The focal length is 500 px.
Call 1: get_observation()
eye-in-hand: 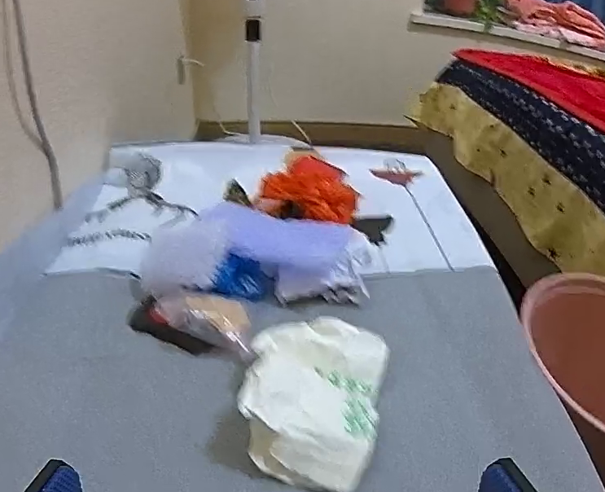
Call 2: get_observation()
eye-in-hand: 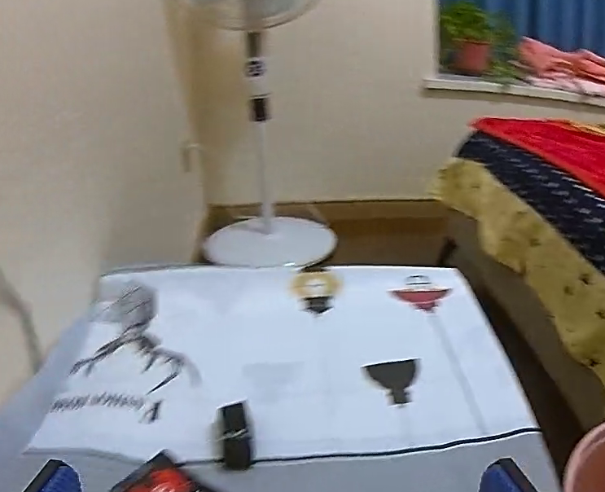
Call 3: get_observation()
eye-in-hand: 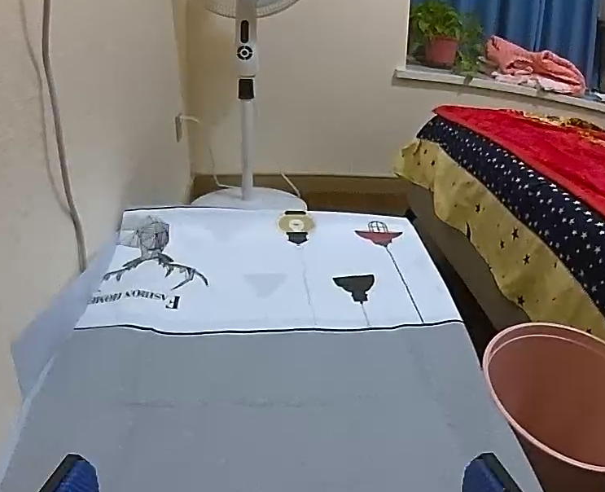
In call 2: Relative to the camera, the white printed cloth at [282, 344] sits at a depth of 540 millimetres.
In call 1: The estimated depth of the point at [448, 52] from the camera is 1686 millimetres.
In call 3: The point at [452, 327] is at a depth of 581 millimetres.
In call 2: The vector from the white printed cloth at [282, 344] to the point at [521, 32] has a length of 2190 millimetres.
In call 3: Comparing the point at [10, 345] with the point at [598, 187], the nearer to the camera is the point at [10, 345].
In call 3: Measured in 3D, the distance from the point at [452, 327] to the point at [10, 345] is 485 millimetres.
